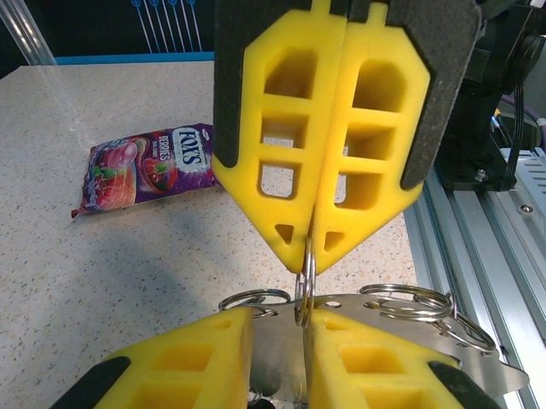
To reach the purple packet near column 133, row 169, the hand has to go left.
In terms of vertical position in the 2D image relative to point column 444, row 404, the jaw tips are further up.
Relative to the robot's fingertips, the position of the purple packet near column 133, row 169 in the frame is higher.
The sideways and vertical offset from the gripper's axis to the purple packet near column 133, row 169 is 153 mm left and 54 mm down.
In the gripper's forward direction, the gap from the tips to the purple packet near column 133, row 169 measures 257 mm.
